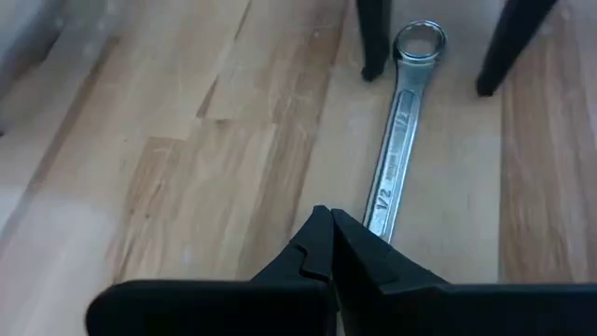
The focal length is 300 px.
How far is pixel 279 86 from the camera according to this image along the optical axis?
0.465 ft

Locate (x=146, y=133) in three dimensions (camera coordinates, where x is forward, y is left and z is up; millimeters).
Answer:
(151, 78, 19)

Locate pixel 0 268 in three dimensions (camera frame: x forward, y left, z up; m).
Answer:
(0.143, 0.143, -0.046)

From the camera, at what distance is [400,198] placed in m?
0.110

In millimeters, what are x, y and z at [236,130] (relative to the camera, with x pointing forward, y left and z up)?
(139, 30, 19)

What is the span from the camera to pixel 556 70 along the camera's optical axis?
11.3 cm

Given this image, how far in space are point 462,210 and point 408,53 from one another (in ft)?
0.228

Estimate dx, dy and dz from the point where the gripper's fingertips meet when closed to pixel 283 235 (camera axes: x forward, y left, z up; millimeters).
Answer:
(6, 17, -6)

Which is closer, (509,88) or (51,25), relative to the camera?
(509,88)

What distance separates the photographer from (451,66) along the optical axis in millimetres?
124

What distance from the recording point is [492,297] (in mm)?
34

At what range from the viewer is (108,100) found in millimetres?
167

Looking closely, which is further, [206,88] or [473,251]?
[206,88]

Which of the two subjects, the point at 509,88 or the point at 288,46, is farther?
the point at 288,46

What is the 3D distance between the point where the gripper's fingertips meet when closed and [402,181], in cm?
3.1

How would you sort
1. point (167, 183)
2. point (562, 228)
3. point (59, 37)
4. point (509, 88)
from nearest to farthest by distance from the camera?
point (562, 228) → point (509, 88) → point (167, 183) → point (59, 37)

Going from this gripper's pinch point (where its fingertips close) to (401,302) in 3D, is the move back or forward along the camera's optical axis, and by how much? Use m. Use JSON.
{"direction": "back", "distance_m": 0.063}

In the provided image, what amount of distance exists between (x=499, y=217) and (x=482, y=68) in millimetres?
55

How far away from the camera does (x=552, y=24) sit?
120 mm

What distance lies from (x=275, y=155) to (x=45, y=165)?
0.429 ft

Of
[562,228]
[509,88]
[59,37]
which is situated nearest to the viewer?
[562,228]

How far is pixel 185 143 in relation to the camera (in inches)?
5.64

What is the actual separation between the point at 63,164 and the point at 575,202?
0.223 meters

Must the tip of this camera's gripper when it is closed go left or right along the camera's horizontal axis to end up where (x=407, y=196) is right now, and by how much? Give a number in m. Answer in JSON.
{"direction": "right", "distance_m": 0.028}

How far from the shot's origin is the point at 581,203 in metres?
0.096

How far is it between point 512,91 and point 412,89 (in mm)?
36

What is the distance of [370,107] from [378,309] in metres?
0.089
